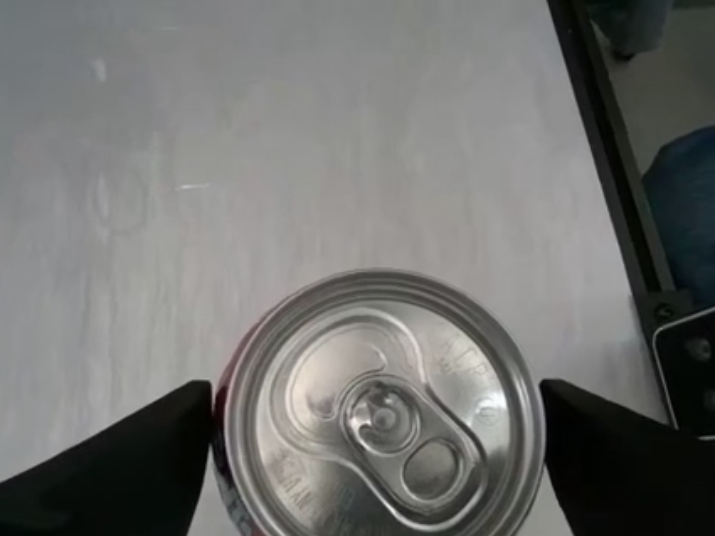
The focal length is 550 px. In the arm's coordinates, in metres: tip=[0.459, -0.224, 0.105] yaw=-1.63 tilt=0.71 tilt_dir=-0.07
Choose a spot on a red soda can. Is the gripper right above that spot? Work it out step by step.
Red soda can: at (379, 441)
Going straight down, the gripper lands at: (368, 402)
Offset right in the image ≈ 0.001 m
Offset up in the image ≈ -0.010 m
Image right, in the arm's axes = (cos(yaw), sin(yaw)) = (cos(-1.63), sin(-1.63)) = (-0.059, -0.998)
Image up, in the arm's axes = (-sin(yaw), cos(yaw)) = (0.998, -0.059)
Move = offset right × image right + offset up × image up = 0.001 × (-0.059, -0.998) + (-0.010) × (0.998, -0.059) = (-0.010, 0.000) m
Target = tip + move = (0.459, -0.224) + (-0.010, 0.000) = (0.449, -0.224) m
Distance to move = √((-0.010)² + 0.000²) = 0.010 m
Lined up (within 0.02 m)? 0.010 < 0.02, so yes
